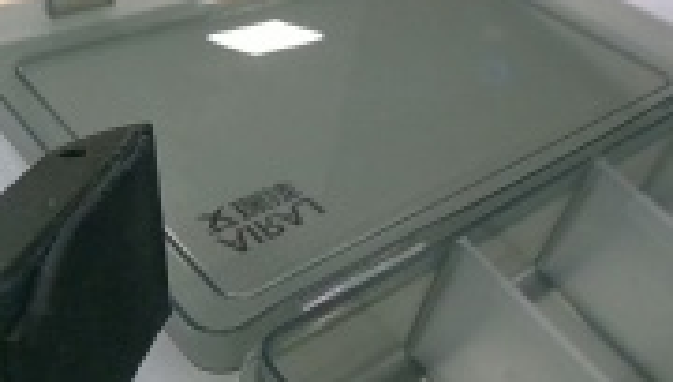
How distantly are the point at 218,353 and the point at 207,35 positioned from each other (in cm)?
13.3

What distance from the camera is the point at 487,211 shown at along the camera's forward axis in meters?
0.163

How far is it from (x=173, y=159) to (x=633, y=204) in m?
0.116

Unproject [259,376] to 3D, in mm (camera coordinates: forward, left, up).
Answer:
(133, 12, -30)

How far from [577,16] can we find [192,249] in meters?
0.174

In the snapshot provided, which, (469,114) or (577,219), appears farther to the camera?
(469,114)

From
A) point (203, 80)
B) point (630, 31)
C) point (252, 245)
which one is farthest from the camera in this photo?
point (630, 31)

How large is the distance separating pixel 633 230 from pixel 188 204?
0.106 m

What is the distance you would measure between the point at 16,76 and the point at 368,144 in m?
0.098

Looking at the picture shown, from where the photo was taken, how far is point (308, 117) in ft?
0.779

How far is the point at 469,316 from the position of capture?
0.163 m

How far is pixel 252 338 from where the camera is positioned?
149mm

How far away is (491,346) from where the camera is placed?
160mm

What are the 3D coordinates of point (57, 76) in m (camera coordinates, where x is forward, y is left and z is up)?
(0.227, 0.076, 0.032)

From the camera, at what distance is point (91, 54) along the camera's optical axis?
0.237m

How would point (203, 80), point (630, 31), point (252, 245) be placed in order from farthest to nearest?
point (630, 31) → point (203, 80) → point (252, 245)

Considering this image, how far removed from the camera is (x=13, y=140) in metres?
0.204

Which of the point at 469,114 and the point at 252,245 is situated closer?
the point at 252,245

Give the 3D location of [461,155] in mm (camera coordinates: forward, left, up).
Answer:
(238, -37, 11)

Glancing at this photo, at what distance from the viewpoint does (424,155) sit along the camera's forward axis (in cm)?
23.5

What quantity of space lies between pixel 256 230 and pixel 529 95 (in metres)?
0.111

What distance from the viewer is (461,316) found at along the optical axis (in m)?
0.164
